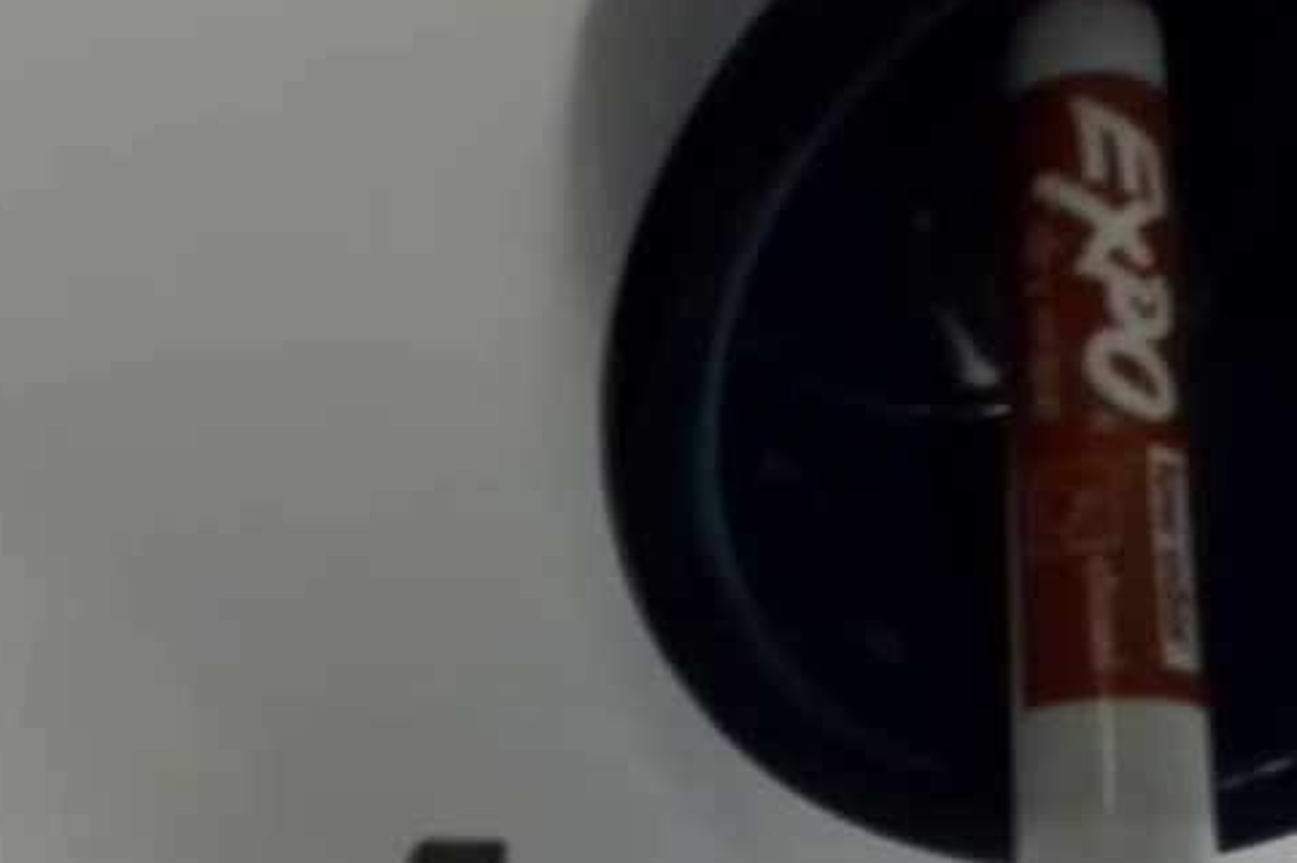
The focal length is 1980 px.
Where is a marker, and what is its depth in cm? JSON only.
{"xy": [1114, 748], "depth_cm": 17.6}
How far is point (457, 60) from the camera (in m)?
0.234
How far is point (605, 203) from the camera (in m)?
0.245
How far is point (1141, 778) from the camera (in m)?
0.176
